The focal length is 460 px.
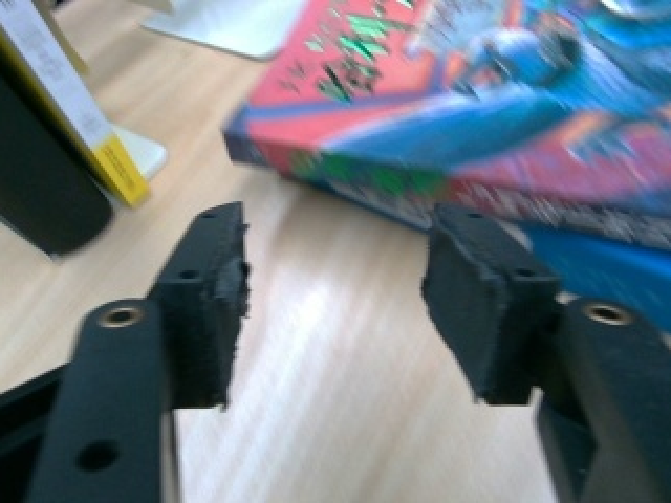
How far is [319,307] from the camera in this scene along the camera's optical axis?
179 mm

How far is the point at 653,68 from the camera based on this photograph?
15.7 centimetres

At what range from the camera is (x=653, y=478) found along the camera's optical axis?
48 mm

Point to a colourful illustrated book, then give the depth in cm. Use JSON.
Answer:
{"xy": [546, 116], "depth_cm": 15.2}

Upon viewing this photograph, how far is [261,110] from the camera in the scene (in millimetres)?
175

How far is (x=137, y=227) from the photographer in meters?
0.219

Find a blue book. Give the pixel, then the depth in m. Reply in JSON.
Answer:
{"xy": [640, 283], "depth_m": 0.144}

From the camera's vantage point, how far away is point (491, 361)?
0.081m

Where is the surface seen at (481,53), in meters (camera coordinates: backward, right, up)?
(-0.176, 0.055, 0.075)

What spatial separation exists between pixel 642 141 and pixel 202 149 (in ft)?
0.644

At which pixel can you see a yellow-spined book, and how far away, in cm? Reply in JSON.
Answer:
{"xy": [63, 95], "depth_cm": 17.5}

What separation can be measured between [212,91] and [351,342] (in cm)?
18.8

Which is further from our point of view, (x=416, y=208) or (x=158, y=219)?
(x=158, y=219)

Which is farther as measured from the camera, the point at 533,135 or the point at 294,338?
the point at 294,338

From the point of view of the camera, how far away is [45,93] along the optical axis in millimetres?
171

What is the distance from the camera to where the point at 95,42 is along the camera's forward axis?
33.8cm

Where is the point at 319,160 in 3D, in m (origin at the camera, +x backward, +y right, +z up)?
(-0.162, -0.006, 0.032)

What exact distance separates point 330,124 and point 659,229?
0.346 feet

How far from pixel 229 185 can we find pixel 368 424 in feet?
0.438

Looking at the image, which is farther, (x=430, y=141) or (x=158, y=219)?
(x=158, y=219)
